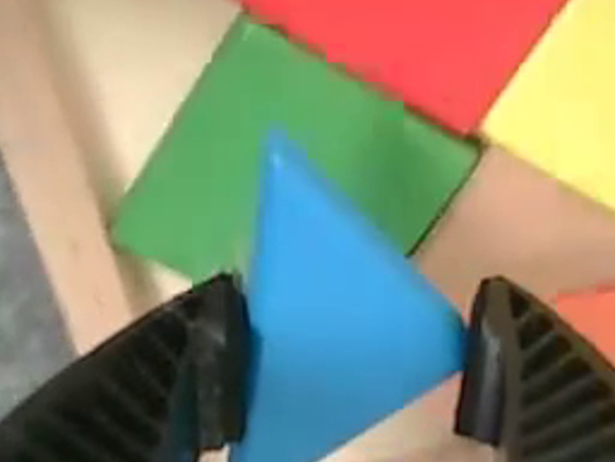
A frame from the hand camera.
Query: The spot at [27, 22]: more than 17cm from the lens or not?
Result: no
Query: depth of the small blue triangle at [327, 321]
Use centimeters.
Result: 11.6
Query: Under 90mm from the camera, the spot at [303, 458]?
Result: no
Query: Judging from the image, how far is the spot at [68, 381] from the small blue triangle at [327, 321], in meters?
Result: 0.028
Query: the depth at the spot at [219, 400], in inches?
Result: 4.4
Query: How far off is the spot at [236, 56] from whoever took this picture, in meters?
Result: 0.129
